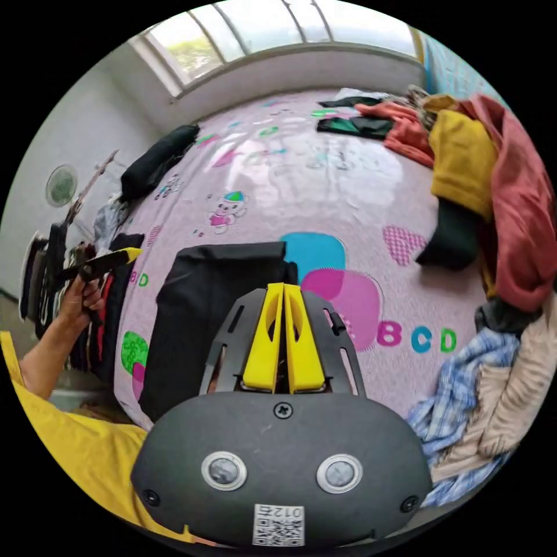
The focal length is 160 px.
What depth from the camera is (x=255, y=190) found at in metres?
0.333

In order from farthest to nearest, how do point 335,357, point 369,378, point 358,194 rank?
1. point 358,194
2. point 369,378
3. point 335,357

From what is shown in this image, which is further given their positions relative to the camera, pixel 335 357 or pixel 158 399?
pixel 158 399

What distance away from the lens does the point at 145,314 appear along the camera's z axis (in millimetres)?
300

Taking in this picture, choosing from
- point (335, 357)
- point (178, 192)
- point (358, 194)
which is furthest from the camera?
point (178, 192)

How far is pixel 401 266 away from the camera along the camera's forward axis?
0.206 meters

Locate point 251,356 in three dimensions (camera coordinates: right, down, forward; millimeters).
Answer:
(-12, 32, 67)

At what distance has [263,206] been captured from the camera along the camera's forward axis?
12.13 inches

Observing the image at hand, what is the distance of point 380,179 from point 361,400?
38.7 centimetres

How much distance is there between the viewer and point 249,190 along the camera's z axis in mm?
339

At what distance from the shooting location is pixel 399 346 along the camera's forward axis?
0.574ft

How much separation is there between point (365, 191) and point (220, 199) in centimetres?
32.8

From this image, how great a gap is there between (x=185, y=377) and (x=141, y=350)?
186 millimetres

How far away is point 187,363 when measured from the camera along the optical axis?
21.4 centimetres

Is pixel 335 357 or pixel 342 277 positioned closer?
pixel 335 357

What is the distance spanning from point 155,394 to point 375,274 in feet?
1.410

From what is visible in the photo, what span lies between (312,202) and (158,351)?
1.291 ft

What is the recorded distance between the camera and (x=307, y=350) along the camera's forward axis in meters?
0.071

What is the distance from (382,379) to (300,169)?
1.405 feet

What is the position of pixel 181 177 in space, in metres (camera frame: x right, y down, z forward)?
(-0.380, -0.408, 0.485)

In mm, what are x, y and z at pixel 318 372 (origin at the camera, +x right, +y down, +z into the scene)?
(16, 38, 61)

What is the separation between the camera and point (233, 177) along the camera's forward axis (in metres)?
0.377
